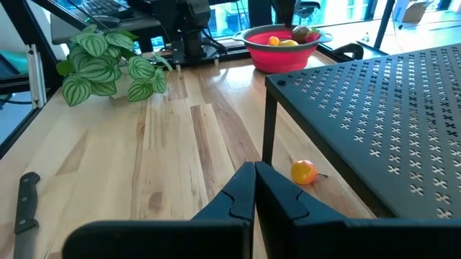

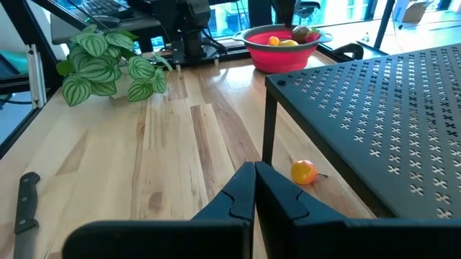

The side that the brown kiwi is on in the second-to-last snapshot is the right.
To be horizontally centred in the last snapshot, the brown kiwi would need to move left.
